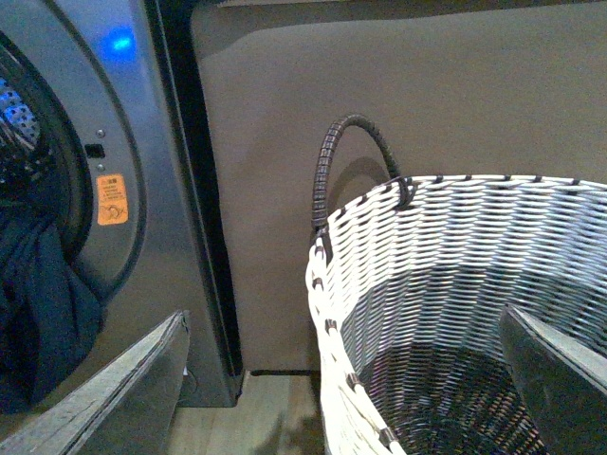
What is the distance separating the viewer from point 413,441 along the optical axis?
0.57 meters

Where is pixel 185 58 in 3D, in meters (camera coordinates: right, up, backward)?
(-0.120, 0.176, -0.379)

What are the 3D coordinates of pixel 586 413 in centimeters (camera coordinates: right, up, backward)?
(5.2, -3.3, -6.9)

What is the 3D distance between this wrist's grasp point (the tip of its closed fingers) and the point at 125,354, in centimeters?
5.0

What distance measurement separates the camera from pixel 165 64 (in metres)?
0.36

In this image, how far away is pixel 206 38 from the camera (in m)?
0.36

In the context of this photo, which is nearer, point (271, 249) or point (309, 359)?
point (271, 249)

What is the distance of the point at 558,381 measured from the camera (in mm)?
75

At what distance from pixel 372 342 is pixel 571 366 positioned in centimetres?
42.7

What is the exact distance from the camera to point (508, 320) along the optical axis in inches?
3.67

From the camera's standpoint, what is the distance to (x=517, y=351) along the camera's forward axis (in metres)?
0.09

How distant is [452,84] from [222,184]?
268 millimetres

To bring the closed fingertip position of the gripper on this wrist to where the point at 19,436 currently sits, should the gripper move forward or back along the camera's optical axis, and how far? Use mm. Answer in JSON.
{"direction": "back", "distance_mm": 41}

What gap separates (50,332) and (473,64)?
0.60 meters

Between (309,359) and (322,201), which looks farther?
(309,359)

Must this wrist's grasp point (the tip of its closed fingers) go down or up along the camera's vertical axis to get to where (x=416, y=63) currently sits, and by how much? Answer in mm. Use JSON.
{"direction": "up", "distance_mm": 185}

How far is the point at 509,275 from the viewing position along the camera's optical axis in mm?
469

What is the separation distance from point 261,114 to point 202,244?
0.595 ft

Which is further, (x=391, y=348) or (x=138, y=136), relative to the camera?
(x=391, y=348)

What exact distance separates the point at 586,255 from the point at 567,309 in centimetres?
7.7

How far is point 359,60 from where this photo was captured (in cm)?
36.0

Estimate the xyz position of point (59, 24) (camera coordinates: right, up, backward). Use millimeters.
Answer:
(-218, 186, -333)

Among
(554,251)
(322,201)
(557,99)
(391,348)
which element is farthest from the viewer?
(391,348)

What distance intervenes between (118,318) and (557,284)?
0.58 metres

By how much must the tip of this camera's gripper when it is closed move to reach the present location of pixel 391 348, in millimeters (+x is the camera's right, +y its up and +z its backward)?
(112, -137, -419)

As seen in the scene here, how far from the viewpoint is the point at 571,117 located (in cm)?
38.2

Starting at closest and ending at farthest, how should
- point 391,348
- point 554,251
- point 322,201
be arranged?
point 322,201, point 554,251, point 391,348
